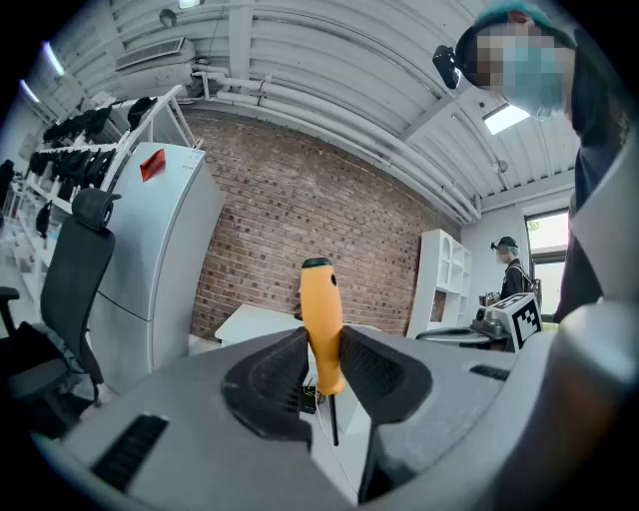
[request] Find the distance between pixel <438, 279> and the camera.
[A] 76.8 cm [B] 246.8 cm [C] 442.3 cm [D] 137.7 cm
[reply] [D]
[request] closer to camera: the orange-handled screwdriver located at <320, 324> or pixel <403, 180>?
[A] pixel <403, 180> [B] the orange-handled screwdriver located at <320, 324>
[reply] [B]
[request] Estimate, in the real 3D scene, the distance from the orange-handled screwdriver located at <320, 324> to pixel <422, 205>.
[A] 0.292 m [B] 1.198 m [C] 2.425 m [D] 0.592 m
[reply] [C]
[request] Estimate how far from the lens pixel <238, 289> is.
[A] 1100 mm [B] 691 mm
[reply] [A]
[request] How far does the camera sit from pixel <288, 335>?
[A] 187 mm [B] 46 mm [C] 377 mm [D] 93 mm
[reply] [D]
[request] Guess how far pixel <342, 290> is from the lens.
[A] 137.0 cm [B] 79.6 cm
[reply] [A]
